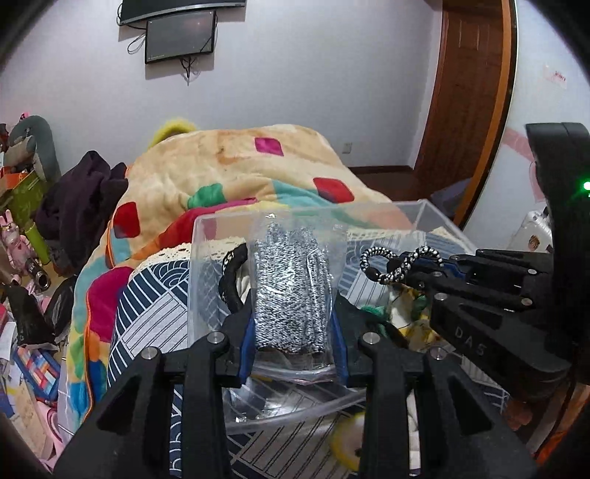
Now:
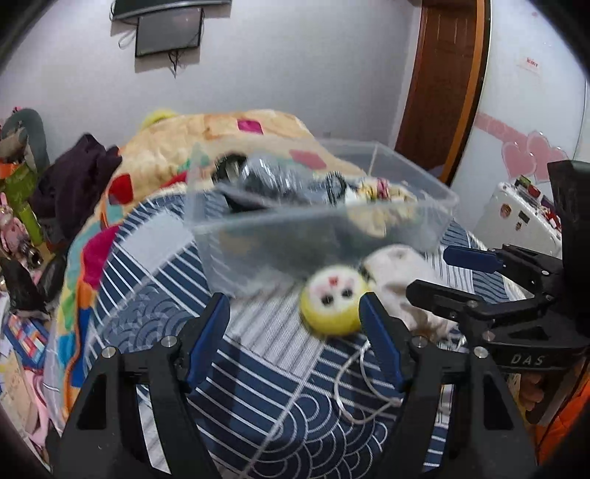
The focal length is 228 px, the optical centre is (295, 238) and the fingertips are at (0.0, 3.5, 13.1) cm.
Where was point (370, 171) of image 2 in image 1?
[415, 223]
